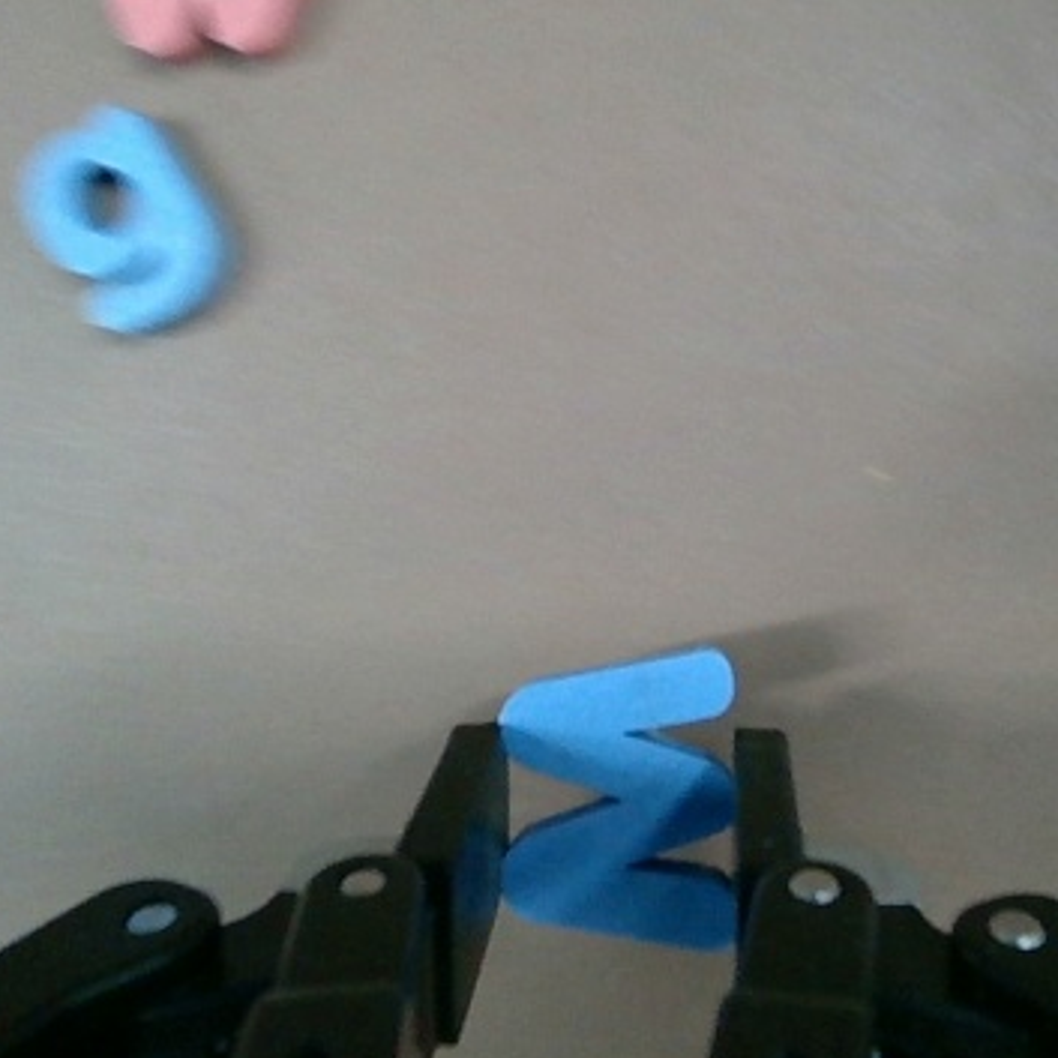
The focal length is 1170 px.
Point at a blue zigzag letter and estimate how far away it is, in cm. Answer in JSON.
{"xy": [582, 867], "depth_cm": 15.4}
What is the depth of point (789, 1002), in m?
0.093
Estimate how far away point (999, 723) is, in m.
0.182
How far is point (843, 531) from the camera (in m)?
0.184
